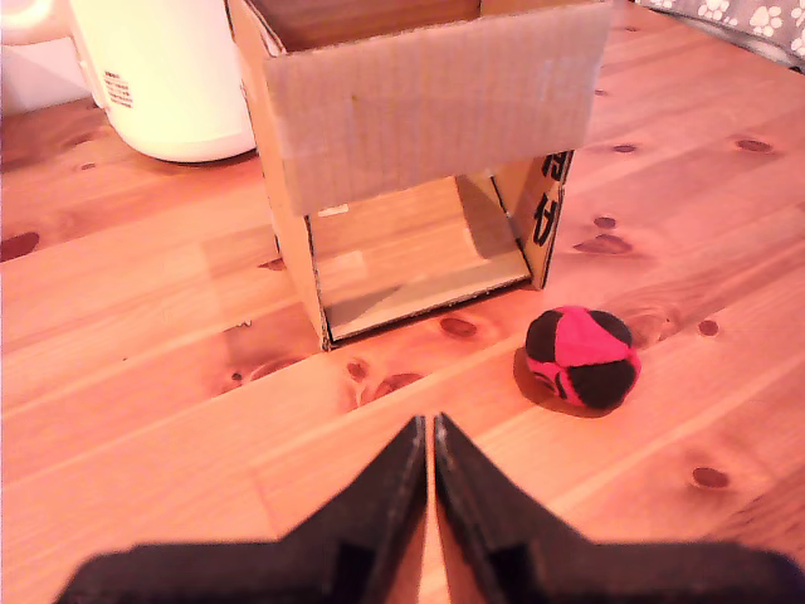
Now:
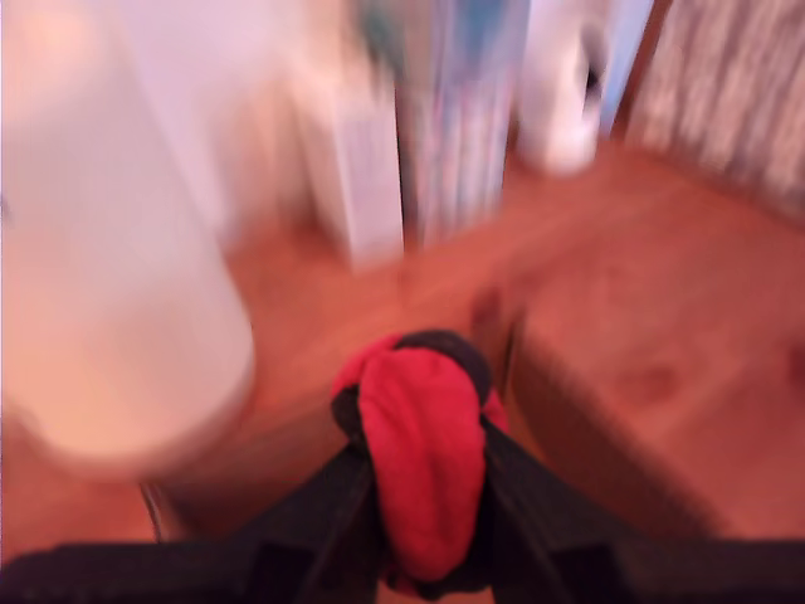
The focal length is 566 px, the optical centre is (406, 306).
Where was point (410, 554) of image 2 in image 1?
moved
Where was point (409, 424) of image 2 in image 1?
moved
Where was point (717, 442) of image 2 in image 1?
[668, 166]
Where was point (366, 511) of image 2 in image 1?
on the gripper
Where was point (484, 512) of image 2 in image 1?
on the gripper
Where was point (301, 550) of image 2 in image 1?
on the gripper
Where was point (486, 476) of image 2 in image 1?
on the gripper
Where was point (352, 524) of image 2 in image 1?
on the gripper
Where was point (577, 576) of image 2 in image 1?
on the gripper
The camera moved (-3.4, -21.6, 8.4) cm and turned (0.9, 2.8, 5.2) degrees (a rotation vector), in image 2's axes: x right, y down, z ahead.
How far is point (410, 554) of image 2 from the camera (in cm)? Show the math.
In image 1: it moved, so can't triangulate
Depth: about 9.1 cm
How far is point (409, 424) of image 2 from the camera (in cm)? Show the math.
In image 1: it moved, so can't triangulate
Depth: about 9.0 cm
